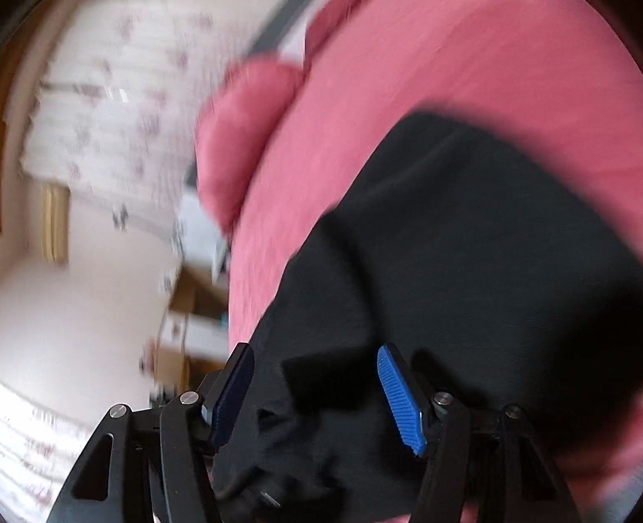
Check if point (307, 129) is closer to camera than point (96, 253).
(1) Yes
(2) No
(1)

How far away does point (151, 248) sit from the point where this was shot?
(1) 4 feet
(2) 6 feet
(2)

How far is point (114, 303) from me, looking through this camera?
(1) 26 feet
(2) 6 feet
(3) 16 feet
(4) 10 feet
(2)

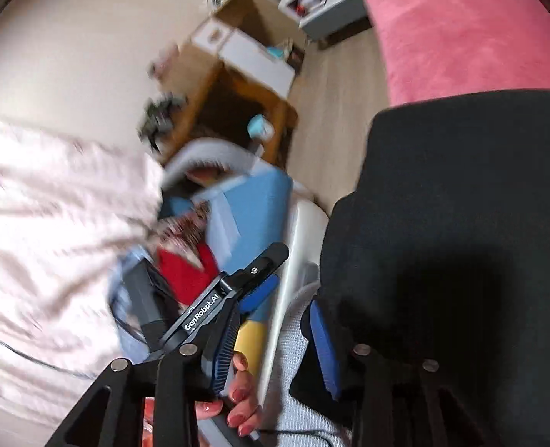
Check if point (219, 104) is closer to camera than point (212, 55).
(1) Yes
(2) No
(2)

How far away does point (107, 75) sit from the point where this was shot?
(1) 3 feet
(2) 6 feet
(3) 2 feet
(1)

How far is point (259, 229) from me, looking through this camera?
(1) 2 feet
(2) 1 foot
(1)

